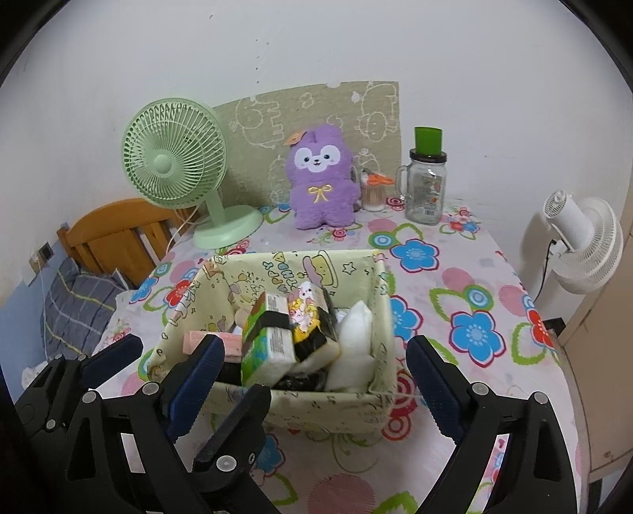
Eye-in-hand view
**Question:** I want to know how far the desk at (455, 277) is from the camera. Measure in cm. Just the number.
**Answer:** 32.2

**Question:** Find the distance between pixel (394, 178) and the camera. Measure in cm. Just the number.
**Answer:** 52.8

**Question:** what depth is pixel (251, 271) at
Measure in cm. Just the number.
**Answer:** 26.7

